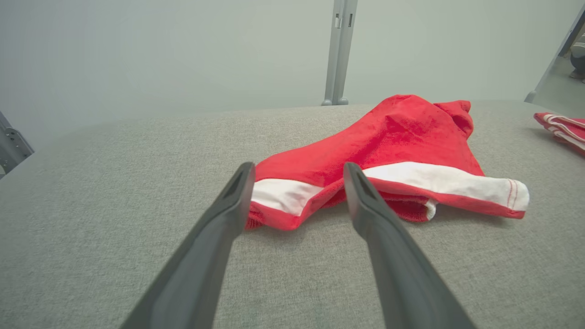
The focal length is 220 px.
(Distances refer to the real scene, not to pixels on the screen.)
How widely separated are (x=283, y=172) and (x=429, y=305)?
5.76 inches

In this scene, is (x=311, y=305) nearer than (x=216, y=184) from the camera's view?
Yes

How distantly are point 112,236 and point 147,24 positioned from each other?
1.829 feet

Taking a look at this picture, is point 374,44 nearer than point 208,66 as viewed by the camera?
No

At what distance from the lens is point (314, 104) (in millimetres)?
754

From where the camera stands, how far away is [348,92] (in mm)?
764

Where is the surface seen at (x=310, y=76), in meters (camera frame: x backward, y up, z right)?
(-0.695, 0.255, 0.056)

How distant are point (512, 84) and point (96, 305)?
53.04 inches

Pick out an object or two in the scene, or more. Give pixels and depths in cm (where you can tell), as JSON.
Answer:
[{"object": "jersey", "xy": [562, 126]}, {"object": "garment", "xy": [397, 137], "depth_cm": 25.2}]

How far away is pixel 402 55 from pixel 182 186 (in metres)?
0.777

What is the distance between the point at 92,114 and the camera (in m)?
0.607

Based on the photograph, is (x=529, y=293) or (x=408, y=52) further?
(x=408, y=52)

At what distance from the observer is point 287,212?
173 mm

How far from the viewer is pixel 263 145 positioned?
0.296 m

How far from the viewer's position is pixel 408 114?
0.840ft

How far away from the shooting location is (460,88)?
84.5 centimetres

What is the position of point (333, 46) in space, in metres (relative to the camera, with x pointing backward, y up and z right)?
(-0.660, 0.333, 0.123)

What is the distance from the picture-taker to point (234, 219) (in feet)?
0.274
